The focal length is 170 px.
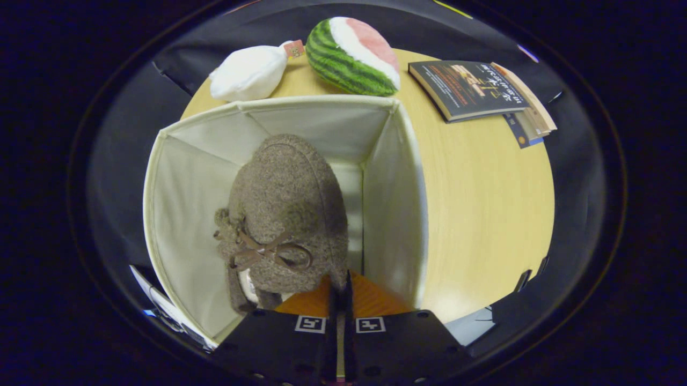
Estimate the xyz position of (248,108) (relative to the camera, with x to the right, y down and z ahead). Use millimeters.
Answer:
(-62, -63, 80)

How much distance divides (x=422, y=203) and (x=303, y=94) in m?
0.315

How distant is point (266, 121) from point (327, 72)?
0.549 ft

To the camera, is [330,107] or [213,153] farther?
[213,153]

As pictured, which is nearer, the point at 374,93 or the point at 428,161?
the point at 374,93

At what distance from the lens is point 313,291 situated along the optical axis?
0.103 meters

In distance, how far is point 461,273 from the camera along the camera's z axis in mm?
228

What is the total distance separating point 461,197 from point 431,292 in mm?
196

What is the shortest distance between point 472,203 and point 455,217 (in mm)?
48

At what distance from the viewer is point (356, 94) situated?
21.2 cm

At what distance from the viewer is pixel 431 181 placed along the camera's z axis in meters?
0.250

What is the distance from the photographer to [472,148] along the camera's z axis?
0.263 meters

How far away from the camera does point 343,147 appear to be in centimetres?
15.5

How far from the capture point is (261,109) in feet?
0.274

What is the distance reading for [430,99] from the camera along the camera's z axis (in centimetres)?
27.5

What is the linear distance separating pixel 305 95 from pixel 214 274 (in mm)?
357

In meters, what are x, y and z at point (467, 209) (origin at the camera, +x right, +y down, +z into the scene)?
(0.204, 0.026, 0.244)

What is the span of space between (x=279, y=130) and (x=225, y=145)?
3.01 inches

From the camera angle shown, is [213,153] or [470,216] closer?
[213,153]

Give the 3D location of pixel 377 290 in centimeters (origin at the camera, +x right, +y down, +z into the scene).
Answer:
(2.0, 7.7, 10.5)

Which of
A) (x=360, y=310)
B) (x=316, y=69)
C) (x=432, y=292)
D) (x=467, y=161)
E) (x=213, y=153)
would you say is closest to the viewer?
(x=360, y=310)

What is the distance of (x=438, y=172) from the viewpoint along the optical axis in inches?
9.94

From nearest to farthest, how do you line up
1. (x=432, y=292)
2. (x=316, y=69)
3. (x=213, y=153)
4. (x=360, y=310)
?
(x=360, y=310)
(x=213, y=153)
(x=316, y=69)
(x=432, y=292)
